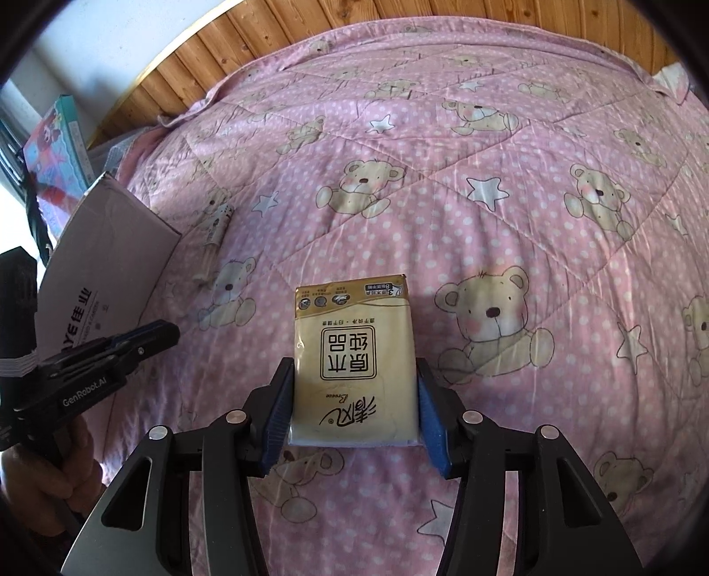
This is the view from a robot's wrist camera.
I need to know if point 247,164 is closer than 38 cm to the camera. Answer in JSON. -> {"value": true}
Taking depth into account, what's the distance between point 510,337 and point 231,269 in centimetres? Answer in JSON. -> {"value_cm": 19.5}
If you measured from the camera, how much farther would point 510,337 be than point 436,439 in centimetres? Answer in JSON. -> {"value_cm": 4.0}
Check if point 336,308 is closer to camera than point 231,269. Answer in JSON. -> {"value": true}
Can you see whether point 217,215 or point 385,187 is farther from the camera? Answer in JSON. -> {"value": "point 217,215"}
